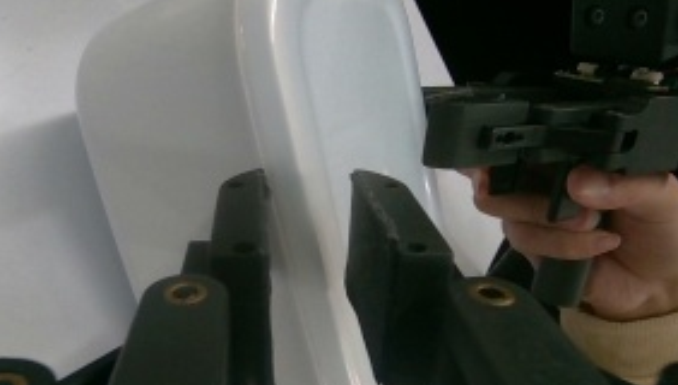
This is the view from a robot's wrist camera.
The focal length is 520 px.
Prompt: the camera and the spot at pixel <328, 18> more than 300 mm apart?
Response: No

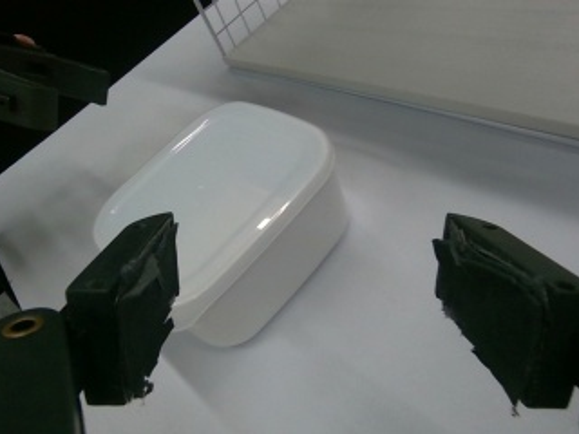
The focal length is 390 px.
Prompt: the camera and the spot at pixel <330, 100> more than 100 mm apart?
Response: Yes

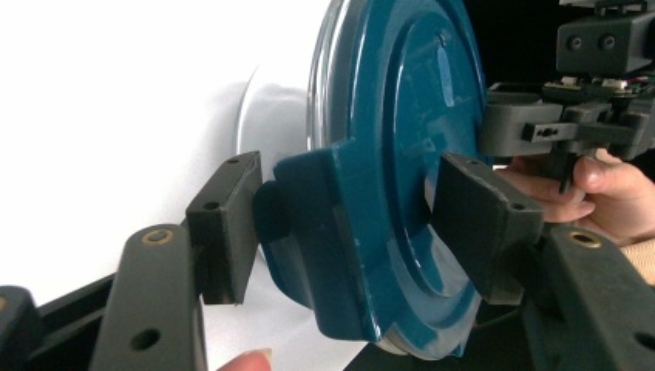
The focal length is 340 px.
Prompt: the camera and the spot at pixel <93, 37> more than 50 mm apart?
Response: Yes

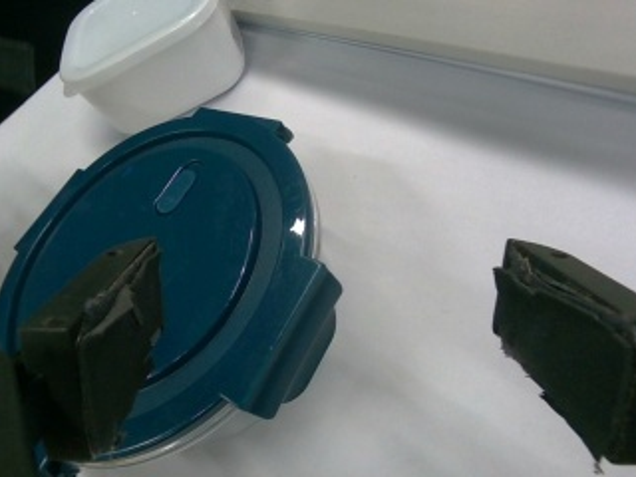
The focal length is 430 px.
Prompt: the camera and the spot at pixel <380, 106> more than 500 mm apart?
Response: No

